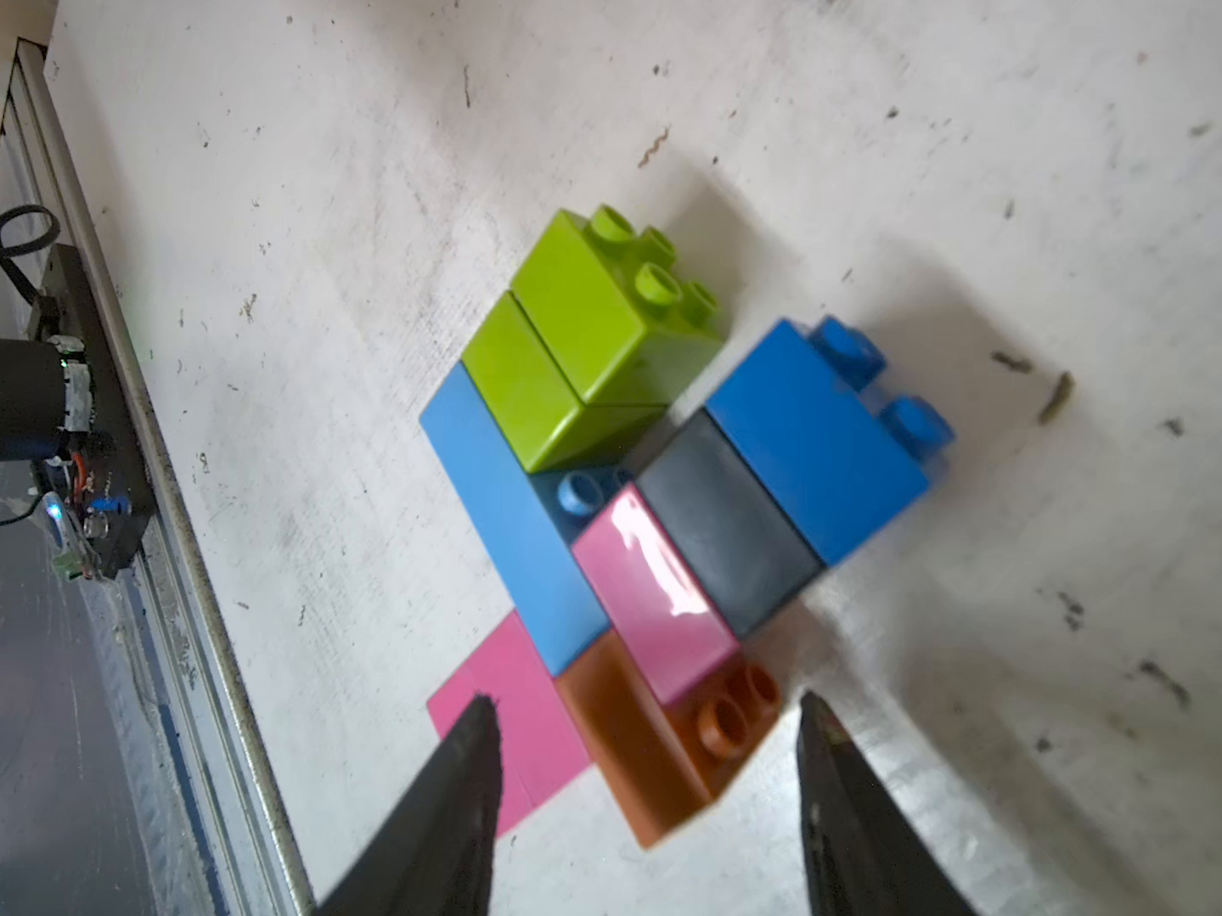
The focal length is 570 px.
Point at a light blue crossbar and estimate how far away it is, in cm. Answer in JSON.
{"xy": [517, 521], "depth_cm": 11.6}
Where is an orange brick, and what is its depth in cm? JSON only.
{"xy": [657, 759], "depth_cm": 9.7}
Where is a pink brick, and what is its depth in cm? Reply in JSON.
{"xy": [649, 593], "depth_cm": 9.9}
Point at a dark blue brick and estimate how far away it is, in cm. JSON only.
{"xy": [806, 441], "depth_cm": 8.7}
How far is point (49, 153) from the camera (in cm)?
37.2
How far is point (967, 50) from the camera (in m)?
0.10
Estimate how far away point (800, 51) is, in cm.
11.4
